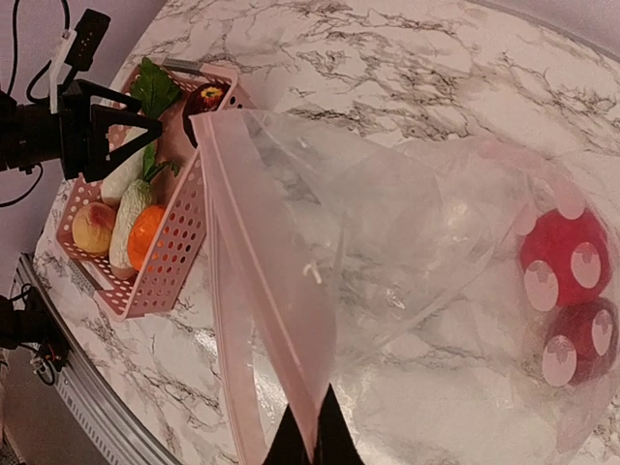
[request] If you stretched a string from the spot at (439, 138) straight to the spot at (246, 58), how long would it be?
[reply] That's roughly 286 mm.
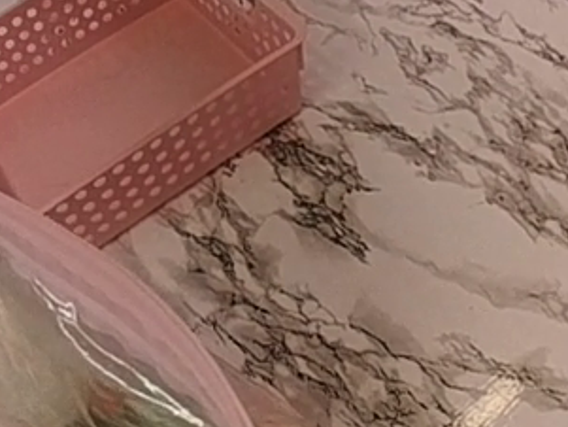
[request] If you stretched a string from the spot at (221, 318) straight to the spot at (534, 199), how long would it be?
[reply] That's roughly 236 mm.
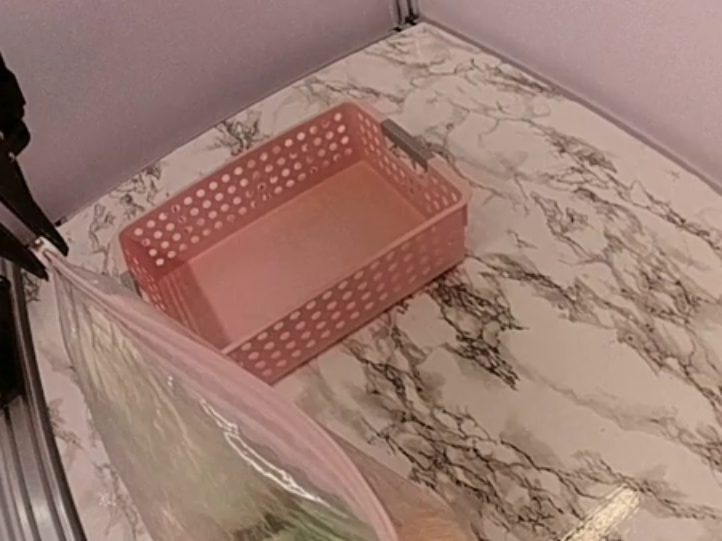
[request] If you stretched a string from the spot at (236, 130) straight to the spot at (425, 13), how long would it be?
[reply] That's roughly 386 mm.
